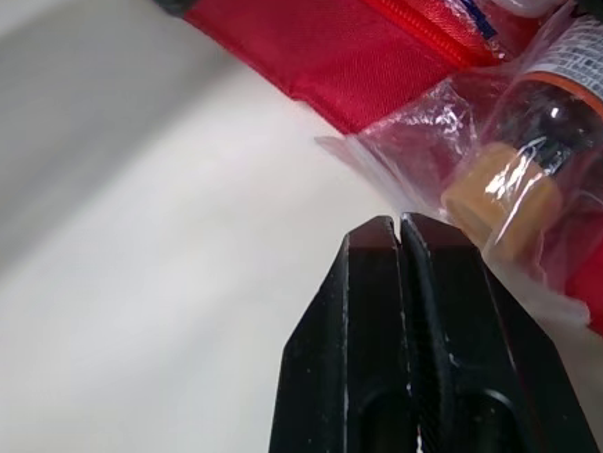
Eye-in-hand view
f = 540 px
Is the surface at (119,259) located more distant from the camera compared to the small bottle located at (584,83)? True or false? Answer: True
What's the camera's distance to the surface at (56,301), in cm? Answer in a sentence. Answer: Measured from the camera, the surface at (56,301) is 15.0 centimetres away.
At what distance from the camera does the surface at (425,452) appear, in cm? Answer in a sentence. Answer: The estimated depth of the surface at (425,452) from the camera is 6.7 centimetres.
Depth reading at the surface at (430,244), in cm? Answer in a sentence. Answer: Along the camera's viewing axis, the surface at (430,244) is 8.3 centimetres out.
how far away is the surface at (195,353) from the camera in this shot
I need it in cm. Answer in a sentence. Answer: The photo places the surface at (195,353) at a depth of 13.3 centimetres.
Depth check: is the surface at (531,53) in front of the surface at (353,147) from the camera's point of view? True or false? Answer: True
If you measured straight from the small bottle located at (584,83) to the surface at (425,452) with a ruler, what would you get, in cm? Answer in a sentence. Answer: The small bottle located at (584,83) and the surface at (425,452) are 7.9 centimetres apart.
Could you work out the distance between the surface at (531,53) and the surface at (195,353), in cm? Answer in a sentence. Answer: Measured in 3D, the distance from the surface at (531,53) to the surface at (195,353) is 10.4 centimetres.
